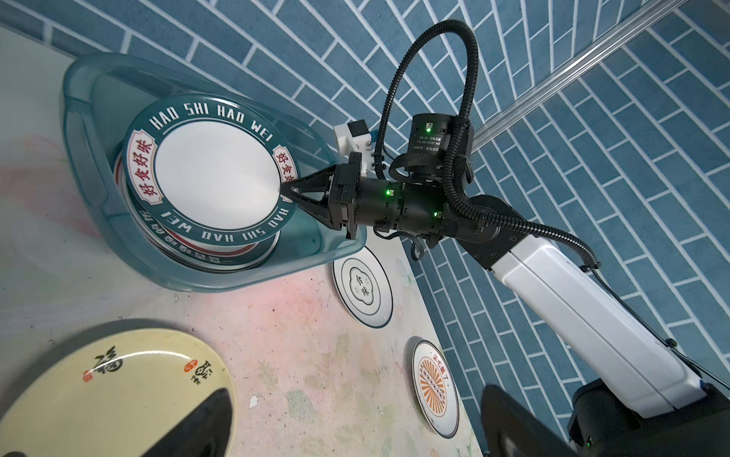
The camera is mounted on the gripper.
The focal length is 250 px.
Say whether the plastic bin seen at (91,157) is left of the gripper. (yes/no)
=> yes
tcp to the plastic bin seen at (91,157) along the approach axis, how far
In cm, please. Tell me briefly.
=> About 14.4 cm.
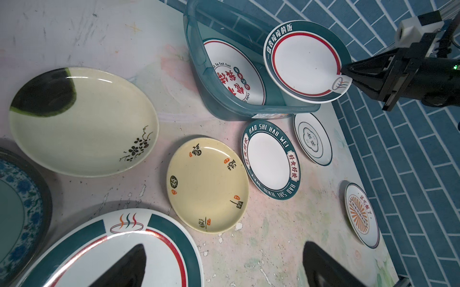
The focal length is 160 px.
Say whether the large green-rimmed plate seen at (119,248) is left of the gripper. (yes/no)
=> yes
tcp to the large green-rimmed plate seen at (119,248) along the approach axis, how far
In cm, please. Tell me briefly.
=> About 6.3 cm.
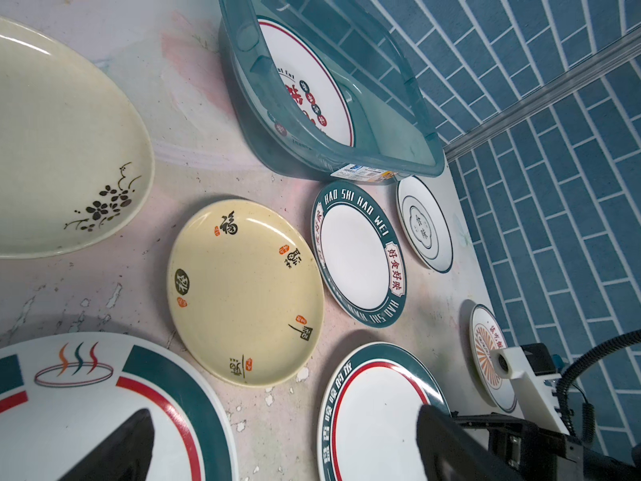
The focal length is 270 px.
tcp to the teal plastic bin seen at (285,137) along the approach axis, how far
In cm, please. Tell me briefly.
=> About 20.0 cm.
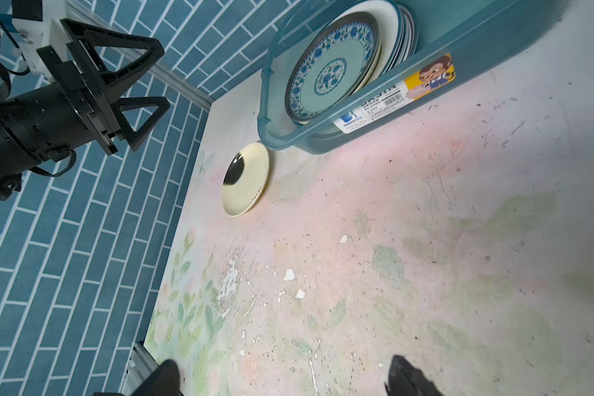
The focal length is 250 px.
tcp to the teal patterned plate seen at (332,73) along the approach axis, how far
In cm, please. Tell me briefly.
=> About 35.6 cm.
